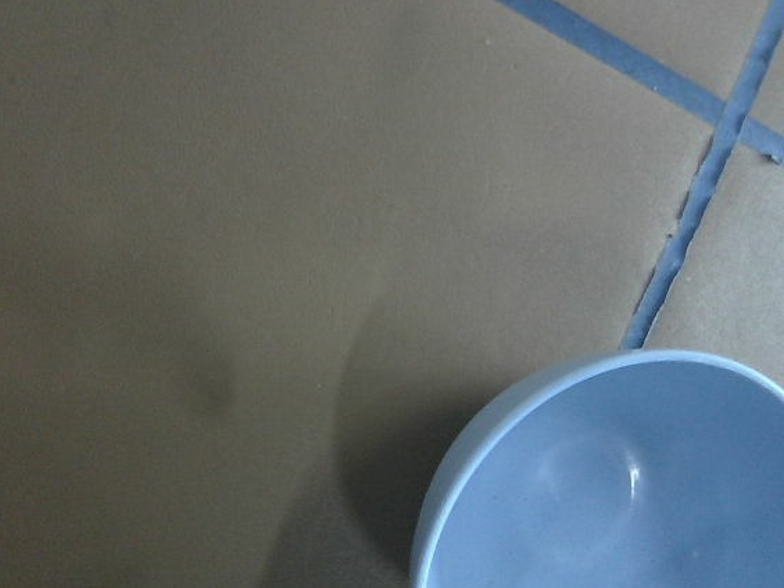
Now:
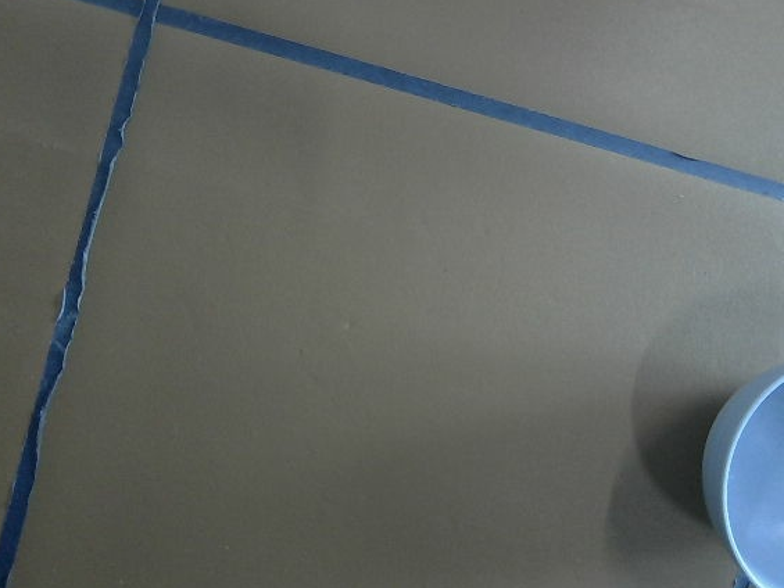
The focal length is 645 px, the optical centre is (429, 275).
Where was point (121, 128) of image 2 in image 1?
out of view
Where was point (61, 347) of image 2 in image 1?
out of view
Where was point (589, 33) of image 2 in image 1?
out of view
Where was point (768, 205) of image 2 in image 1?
[629, 94]
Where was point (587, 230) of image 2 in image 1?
[307, 67]
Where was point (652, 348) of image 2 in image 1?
[391, 298]
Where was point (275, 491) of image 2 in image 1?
out of view
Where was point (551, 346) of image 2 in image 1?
[204, 262]
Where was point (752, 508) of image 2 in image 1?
[506, 585]
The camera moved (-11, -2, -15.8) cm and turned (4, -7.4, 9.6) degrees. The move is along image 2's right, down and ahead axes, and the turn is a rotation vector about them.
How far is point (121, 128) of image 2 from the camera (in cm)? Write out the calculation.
Same point in image 1: out of view, so can't triangulate
Estimated depth ≈ 33.6 cm
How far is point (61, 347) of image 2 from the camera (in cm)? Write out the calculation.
Same point in image 1: out of view, so can't triangulate
Estimated depth ≈ 33.1 cm
